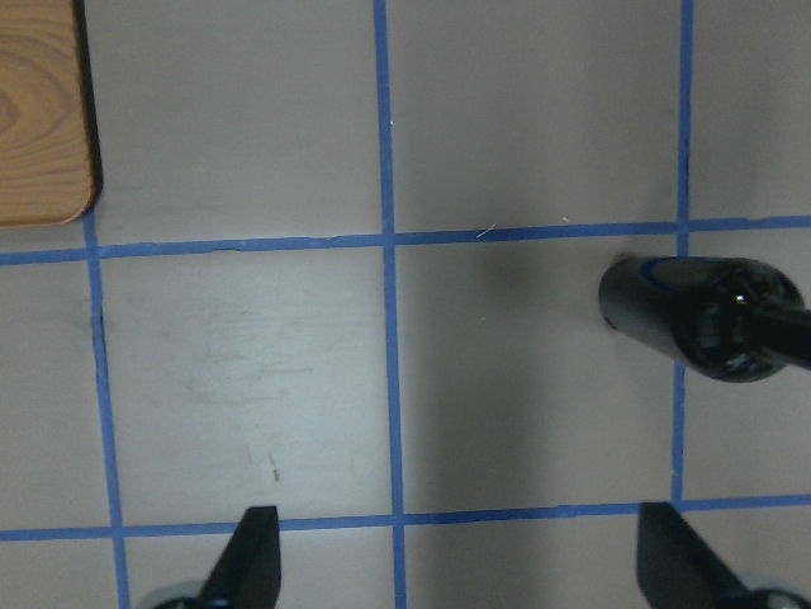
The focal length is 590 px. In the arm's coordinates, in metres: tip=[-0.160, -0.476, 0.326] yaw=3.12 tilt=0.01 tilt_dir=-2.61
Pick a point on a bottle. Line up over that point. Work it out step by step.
Bottle: pixel (730, 317)
Spot straight below the gripper: (421, 335)
Offset right in the image ≈ 0.162 m
Offset up in the image ≈ 0.034 m
Image right, in the arm's axes = (cos(yaw), sin(yaw)) = (cos(3.12), sin(3.12)) = (-1.000, 0.022)
Image up, in the arm's axes = (-sin(yaw), cos(yaw)) = (-0.022, -1.000)
Move = offset right × image right + offset up × image up = 0.162 × (-1.000, 0.022) + 0.034 × (-0.022, -1.000) = (-0.163, -0.030) m
Target = tip + move = (-0.160, -0.476) + (-0.163, -0.030) = (-0.323, -0.506) m
Length of the move = √((-0.163)² + (-0.030)²) = 0.166 m
Lined up already (within 0.02 m)? 0.166 ≥ 0.02, so no
